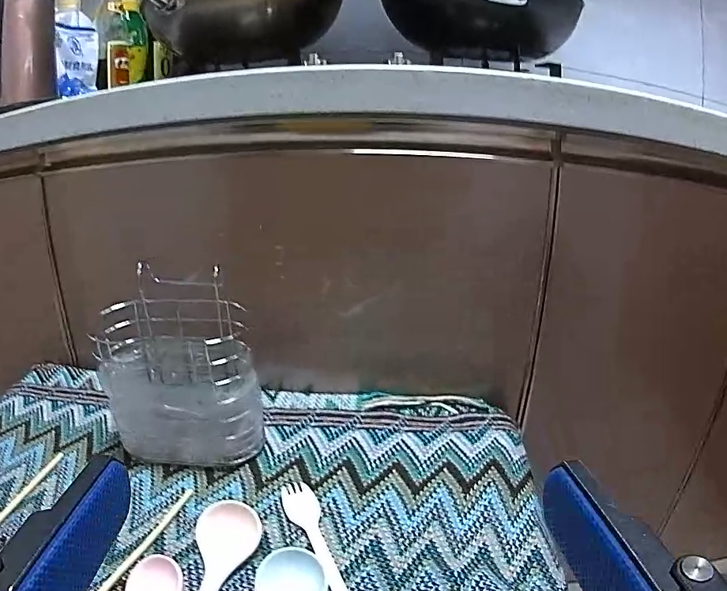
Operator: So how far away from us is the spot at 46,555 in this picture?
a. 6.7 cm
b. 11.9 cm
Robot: a
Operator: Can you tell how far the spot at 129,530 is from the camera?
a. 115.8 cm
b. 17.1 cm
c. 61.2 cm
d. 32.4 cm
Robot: d
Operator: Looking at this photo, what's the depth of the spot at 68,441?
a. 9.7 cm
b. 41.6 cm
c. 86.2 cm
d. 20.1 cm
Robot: b
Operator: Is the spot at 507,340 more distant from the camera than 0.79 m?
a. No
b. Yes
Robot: a
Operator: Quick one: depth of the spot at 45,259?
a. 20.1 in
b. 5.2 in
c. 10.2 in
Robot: a
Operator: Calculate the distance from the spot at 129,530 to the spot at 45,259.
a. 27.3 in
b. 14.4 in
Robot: b
